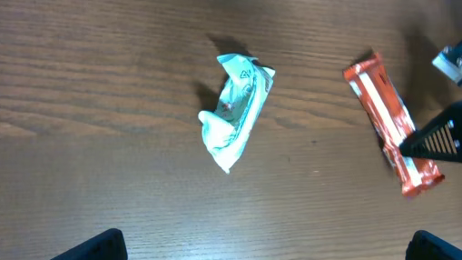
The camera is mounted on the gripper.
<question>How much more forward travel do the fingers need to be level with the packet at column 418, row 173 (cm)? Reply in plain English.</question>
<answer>About 25.2 centimetres.</answer>
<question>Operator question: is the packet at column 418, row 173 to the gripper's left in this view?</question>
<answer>no</answer>
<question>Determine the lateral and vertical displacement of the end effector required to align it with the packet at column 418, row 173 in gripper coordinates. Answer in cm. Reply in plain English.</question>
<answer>It's 19.8 centimetres to the right and 12.9 centimetres down in the gripper's frame.</answer>
